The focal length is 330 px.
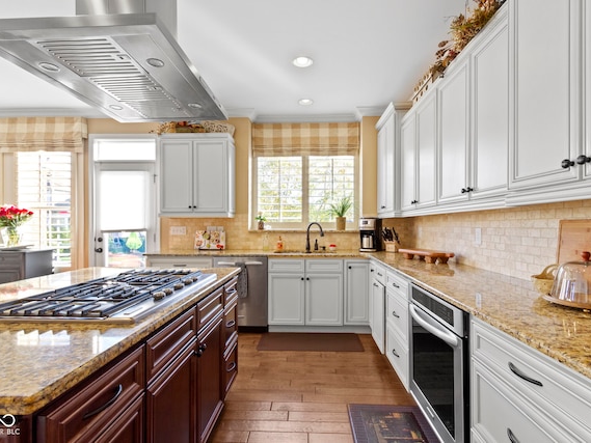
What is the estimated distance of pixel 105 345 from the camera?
2.97 ft

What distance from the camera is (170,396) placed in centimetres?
129

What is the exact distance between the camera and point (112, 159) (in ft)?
14.3

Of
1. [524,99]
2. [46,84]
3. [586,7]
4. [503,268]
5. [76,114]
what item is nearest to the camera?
[586,7]

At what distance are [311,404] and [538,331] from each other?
1696 millimetres

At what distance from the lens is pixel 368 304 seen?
3.61 metres

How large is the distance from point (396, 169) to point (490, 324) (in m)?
2.39

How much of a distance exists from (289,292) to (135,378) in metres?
2.68

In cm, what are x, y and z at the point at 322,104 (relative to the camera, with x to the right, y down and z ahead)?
(32, -140, 388)

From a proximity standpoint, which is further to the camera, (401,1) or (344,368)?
(344,368)

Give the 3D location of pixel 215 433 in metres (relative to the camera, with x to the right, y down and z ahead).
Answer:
(-0.48, 1.27, 1.96)

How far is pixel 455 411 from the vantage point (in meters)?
1.45

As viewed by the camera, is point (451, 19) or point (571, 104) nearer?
point (571, 104)

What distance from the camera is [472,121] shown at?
76.4 inches

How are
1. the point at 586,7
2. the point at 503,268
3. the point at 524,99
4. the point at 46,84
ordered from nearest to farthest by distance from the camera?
the point at 586,7 < the point at 524,99 < the point at 503,268 < the point at 46,84

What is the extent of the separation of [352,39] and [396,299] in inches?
81.3

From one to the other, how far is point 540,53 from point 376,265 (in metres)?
2.23

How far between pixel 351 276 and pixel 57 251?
383 centimetres

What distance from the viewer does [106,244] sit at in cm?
432

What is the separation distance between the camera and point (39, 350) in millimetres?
883

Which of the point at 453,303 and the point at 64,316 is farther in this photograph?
the point at 453,303

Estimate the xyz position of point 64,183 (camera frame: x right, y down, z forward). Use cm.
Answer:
(-303, -51, 439)

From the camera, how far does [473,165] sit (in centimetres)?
194
